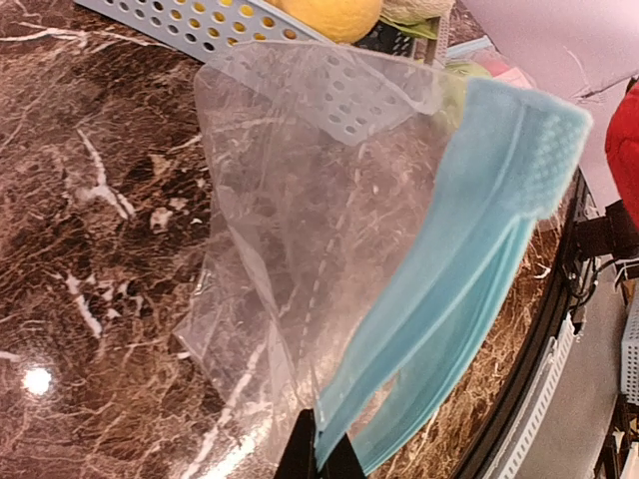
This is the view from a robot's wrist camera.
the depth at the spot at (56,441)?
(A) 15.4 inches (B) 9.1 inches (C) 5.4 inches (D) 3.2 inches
(C)
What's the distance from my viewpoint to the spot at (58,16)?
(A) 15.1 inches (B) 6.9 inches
(B)
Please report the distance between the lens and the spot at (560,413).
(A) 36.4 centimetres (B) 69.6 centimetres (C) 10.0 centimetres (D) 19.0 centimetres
(A)
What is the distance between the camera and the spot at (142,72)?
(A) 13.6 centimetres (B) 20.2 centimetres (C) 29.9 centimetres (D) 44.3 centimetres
(B)
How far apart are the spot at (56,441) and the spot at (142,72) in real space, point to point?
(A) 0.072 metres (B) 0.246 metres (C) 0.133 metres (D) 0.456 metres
(B)
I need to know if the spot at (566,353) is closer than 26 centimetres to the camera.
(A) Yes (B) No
(B)
